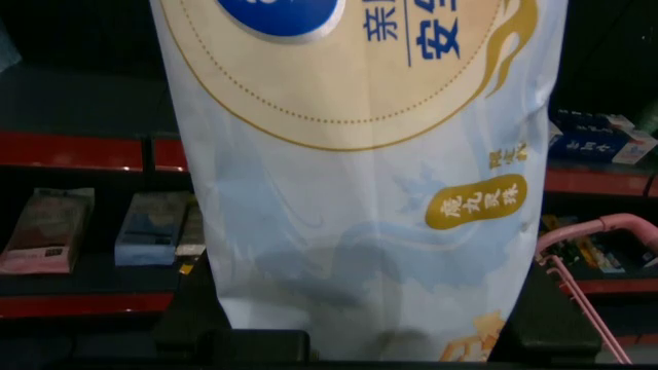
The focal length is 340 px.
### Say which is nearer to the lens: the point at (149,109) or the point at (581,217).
point at (149,109)

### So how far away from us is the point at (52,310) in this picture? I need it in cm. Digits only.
67.6

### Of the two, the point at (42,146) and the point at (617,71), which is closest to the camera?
point at (42,146)

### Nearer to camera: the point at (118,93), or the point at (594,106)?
point at (118,93)

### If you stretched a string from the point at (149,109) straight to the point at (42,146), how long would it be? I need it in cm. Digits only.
12.5

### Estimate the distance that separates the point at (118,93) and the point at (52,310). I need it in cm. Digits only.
50.8

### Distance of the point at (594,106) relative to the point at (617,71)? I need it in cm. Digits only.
9.8

